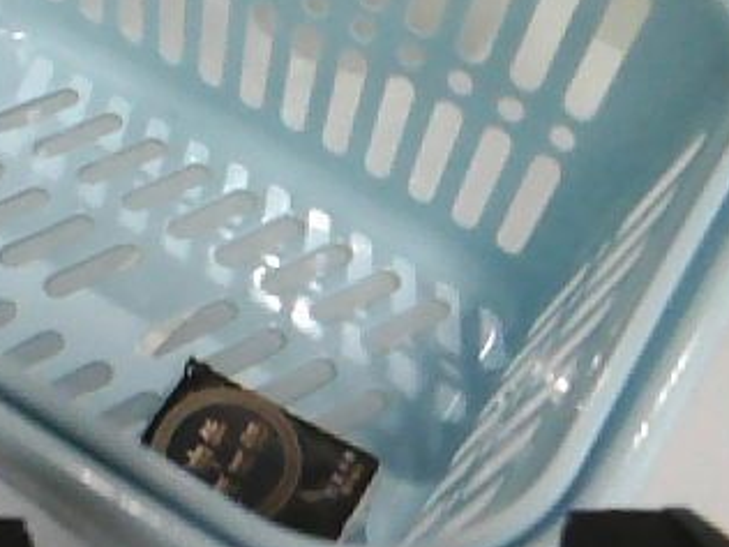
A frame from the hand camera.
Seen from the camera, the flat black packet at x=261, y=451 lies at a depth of 36.7 centimeters.
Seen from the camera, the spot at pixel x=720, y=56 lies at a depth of 30.3 centimeters.
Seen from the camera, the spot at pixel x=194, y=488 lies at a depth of 19.7 centimeters.
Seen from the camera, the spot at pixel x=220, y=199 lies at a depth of 44.5 centimeters.
